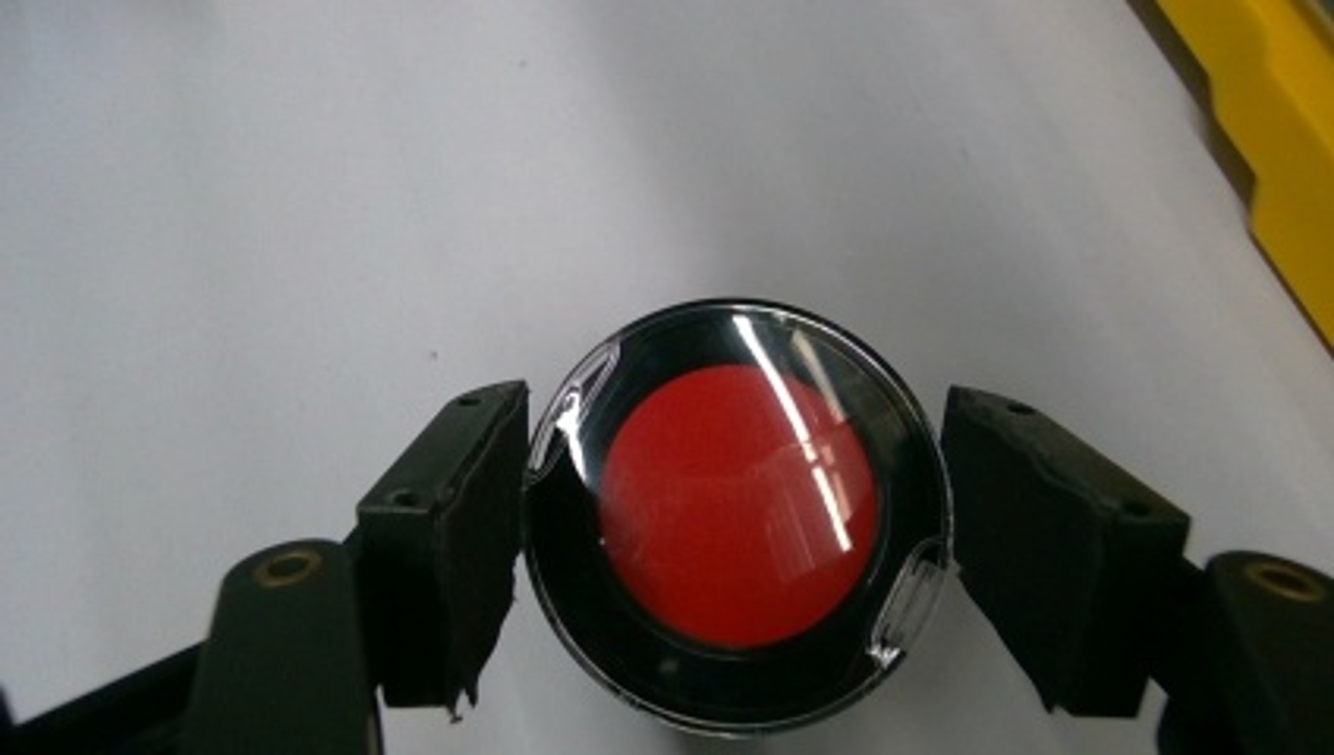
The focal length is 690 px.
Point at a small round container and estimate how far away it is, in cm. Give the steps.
Position in the image: (737, 495)
Opposite edges: (523, 517), (948, 517)
Size in pixels = 948 - 523 = 425 px
Physical size ≈ 5.1 cm
Depth = focal length * physical size / size in pixels = 690 * 5.1 / 425 = 8.3 cm
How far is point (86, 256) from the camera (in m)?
0.15
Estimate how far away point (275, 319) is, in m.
0.15
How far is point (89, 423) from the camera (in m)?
0.14
